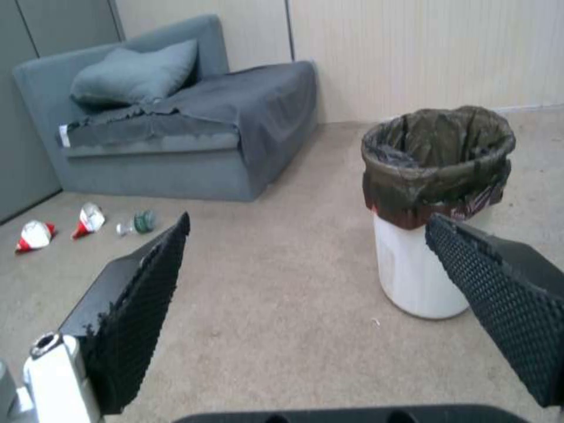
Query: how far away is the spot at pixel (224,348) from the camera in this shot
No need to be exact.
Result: 60 centimetres
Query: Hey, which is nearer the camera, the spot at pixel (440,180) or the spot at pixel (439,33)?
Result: The spot at pixel (440,180)
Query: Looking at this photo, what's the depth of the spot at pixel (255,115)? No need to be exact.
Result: 102 centimetres
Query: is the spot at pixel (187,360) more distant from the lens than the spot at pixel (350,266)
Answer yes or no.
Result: No
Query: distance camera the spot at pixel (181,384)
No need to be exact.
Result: 55 centimetres
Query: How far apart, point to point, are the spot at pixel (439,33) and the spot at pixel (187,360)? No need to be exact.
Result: 146 centimetres
